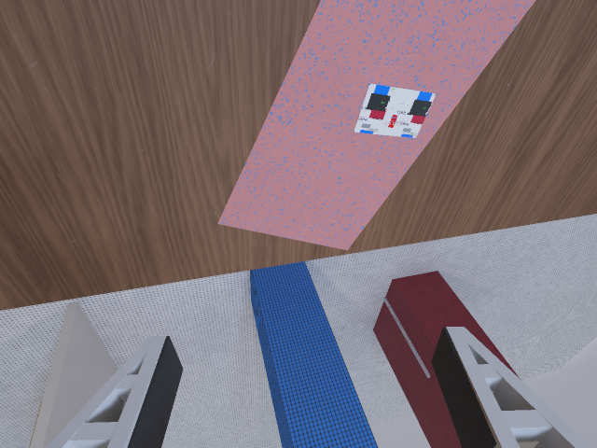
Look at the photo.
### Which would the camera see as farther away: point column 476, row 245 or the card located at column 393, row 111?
point column 476, row 245

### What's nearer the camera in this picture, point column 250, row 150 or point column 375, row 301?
point column 250, row 150

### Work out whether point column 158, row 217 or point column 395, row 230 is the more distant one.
point column 395, row 230

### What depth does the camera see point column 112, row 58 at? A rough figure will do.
28 centimetres

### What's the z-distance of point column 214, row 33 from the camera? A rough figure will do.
28 centimetres

